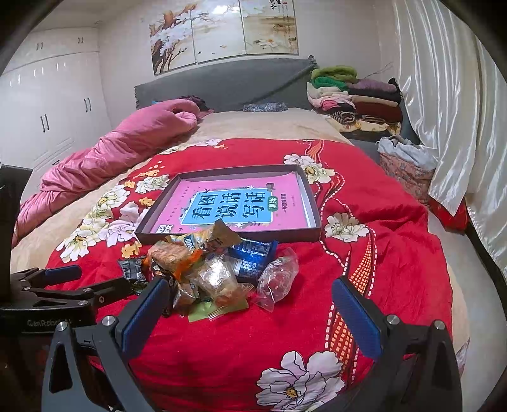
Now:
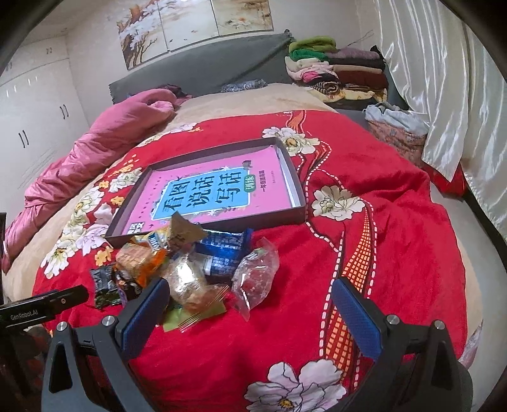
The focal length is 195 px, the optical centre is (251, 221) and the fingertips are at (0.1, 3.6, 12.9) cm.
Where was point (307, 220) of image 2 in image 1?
[320, 239]
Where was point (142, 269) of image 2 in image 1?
[180, 263]
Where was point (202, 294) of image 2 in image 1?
[233, 289]
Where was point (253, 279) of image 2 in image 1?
[278, 279]
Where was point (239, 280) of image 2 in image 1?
[266, 279]
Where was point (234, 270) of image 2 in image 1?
[260, 272]
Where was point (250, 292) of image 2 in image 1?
[274, 290]
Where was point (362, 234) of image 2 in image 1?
[364, 254]
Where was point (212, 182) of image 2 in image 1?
[238, 198]
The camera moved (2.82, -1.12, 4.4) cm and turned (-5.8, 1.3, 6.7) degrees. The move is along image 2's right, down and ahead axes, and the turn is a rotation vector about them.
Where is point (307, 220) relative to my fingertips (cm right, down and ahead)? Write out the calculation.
In image 1: (320, 239)
Lens distortion: small
Corrected for the turn = (320, 239) rotated by (5.8, -1.3, -6.7) degrees = (315, 211)
Disparity in y = 211 − 220 = -9 px, too small to triangulate
Depth ≈ 22.9 cm
Right of the camera ≈ 6.8 cm
Down from the camera ≈ -0.2 cm
Offset = (right, down, depth) − fingertips = (6.8, -0.2, 22.9) − (0.1, 3.6, 12.9) = (6.7, -3.8, 10.0) cm
Is that point where the fingertips would close? no
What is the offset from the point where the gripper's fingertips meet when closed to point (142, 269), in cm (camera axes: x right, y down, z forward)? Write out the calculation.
In image 1: (180, 263)
Lens distortion: too large to triangulate
Depth ≈ 17.5 cm
Right of the camera ≈ -11.2 cm
Down from the camera ≈ 4.9 cm
Offset = (right, down, depth) − fingertips = (-11.2, 4.9, 17.5) − (0.1, 3.6, 12.9) = (-11.3, 1.3, 4.6) cm
Is that point where the fingertips would close? no
